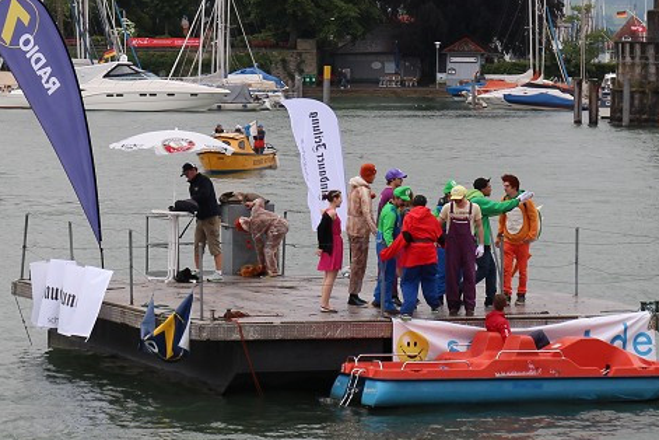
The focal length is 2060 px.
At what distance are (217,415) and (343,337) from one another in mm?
1834

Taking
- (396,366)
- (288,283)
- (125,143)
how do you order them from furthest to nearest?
(125,143) → (288,283) → (396,366)

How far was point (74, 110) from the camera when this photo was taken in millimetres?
26367

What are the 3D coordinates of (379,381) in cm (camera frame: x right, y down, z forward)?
(60, 192, 2440)

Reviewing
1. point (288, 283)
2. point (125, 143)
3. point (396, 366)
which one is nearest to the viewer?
point (396, 366)

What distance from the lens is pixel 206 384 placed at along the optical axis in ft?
86.7

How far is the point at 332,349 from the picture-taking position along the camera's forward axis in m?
25.6

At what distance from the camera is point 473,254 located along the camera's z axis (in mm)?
26167

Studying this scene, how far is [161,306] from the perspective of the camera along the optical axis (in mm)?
26474

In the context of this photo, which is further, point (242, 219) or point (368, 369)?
point (242, 219)

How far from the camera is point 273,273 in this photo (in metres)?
29.7

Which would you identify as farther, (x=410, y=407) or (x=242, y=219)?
(x=242, y=219)

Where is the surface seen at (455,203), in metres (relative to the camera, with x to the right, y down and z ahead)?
(1.59, -0.20, 25.95)

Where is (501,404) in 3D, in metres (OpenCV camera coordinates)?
(2.10, 2.24, 25.00)

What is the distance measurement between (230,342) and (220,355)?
1.57 feet

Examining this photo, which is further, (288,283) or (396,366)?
(288,283)

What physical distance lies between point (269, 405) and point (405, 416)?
1871 mm

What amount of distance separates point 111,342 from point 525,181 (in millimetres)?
38473

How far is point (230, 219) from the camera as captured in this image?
29.5 m

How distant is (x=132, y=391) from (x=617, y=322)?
20.9ft

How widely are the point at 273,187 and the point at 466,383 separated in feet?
127

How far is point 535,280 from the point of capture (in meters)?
38.0

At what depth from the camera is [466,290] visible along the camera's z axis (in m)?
26.1
